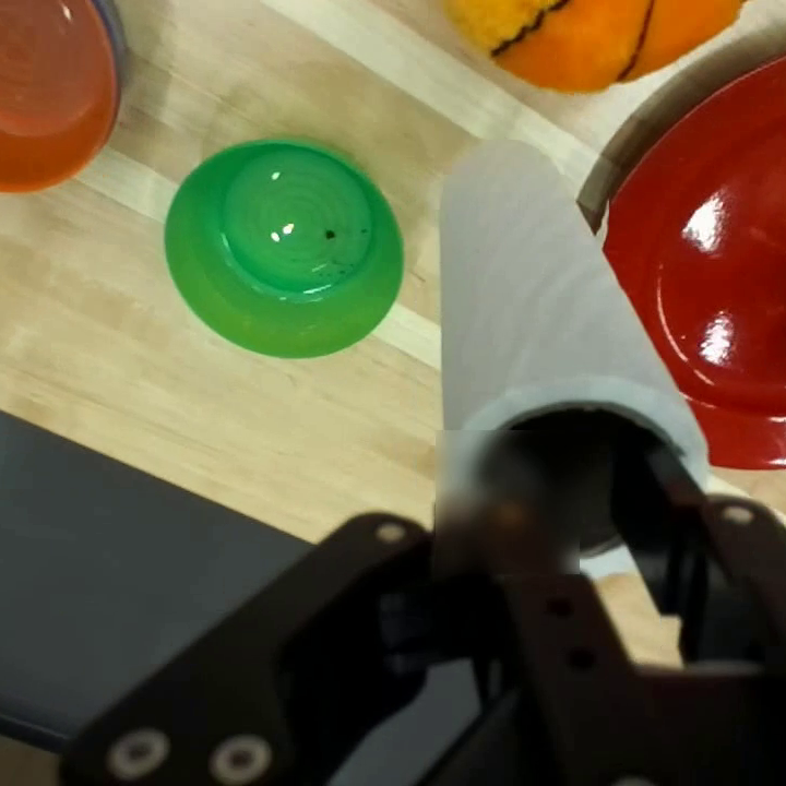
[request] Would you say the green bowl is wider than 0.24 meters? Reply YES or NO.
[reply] NO
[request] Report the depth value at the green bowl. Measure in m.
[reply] 0.438 meters
